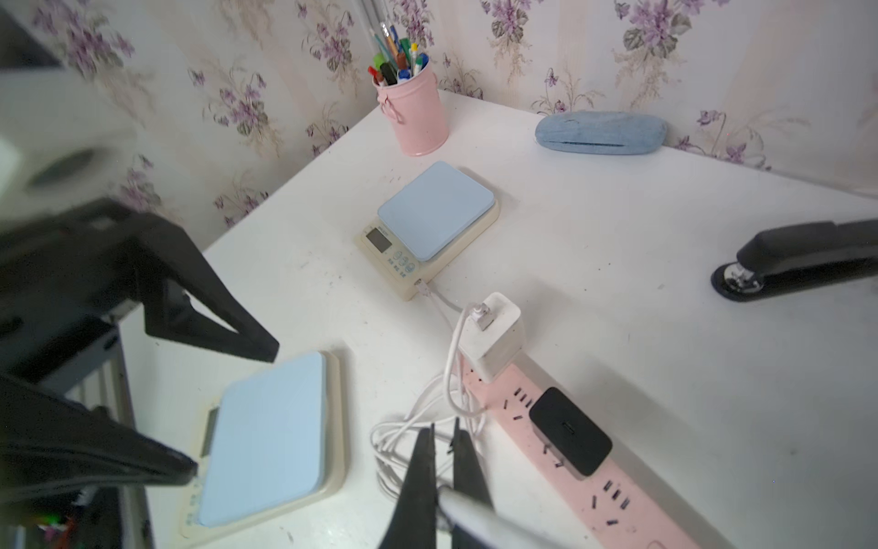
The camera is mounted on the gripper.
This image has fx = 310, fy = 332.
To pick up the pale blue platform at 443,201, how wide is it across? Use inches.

Around 4.9 inches

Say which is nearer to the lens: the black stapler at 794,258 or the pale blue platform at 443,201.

The black stapler

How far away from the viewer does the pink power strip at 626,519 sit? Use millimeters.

Around 206 millimeters

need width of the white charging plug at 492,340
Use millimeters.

Around 57 millimeters

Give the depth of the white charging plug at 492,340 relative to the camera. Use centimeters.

Around 23.8 centimeters

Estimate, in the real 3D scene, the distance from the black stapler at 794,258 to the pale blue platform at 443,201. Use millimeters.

Around 329 millimeters

